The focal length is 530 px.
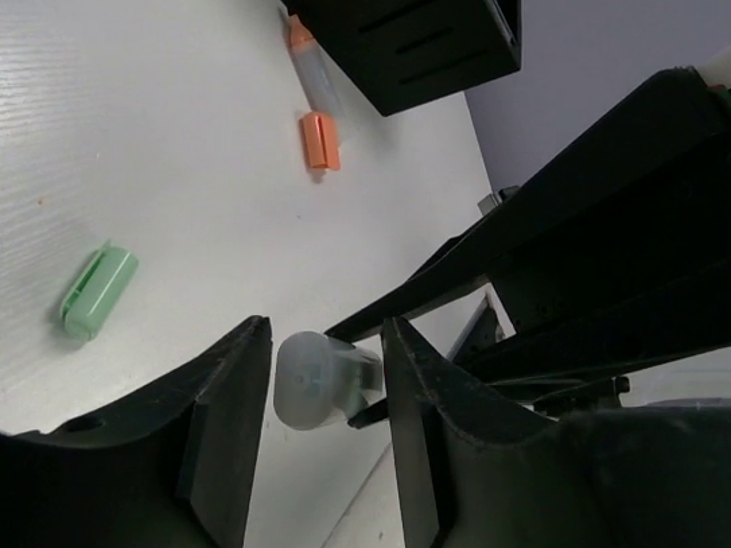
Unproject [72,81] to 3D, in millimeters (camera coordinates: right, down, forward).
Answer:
(-137, -90, 238)

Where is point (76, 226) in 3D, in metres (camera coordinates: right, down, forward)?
(-0.130, -0.021, 0.231)

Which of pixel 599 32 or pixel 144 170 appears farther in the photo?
pixel 599 32

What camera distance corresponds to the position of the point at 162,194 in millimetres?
272

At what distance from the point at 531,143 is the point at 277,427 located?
1.876 feet

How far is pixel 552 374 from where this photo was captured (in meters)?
0.151

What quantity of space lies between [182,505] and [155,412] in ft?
0.049

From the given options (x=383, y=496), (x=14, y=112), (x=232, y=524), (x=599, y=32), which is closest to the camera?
(x=232, y=524)

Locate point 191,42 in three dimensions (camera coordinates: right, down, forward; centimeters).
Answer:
(-10.3, -13.7, 30.5)

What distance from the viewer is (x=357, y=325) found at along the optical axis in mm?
163

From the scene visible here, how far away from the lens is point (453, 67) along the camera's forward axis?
0.426 m

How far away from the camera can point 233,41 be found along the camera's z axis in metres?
0.336

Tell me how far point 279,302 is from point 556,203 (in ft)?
0.729

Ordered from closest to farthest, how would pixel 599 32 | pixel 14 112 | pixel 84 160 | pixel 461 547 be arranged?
pixel 461 547
pixel 14 112
pixel 84 160
pixel 599 32

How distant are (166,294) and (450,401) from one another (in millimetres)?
216

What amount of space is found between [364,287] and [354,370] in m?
0.262

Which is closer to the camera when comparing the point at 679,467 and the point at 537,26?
the point at 679,467

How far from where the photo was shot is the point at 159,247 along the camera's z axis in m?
0.267

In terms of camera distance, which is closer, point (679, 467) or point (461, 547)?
point (679, 467)

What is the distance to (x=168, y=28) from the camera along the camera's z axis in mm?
291

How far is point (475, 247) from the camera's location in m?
0.156

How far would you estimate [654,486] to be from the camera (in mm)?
32

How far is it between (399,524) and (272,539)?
0.476ft
